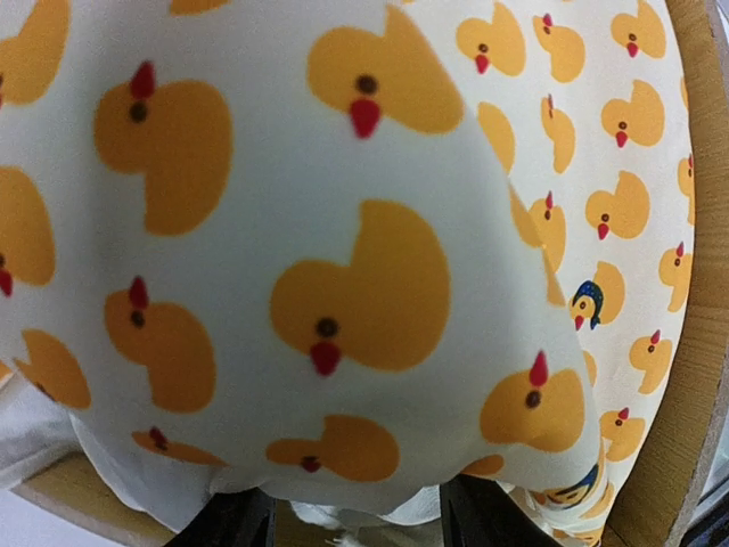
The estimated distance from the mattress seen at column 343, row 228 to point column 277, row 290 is 1.4 centimetres.
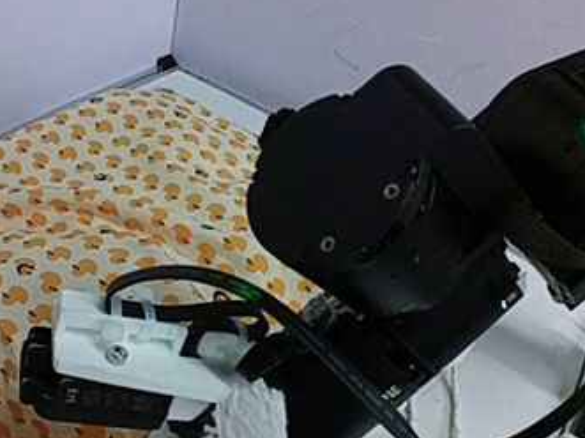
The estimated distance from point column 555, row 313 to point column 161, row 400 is 59.4 centimetres.
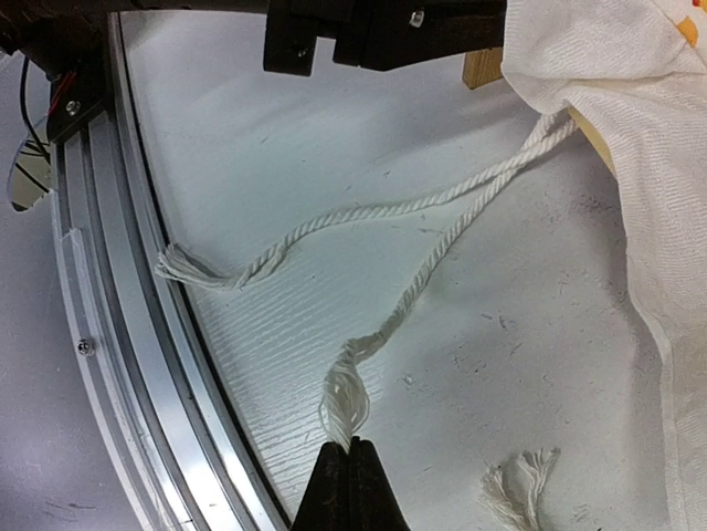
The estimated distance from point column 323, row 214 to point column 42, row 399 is 23.7 centimetres.
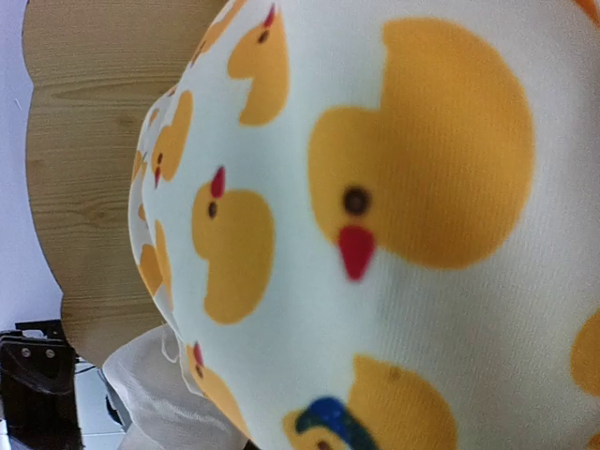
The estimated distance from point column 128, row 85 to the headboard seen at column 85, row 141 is 5.1 centimetres.
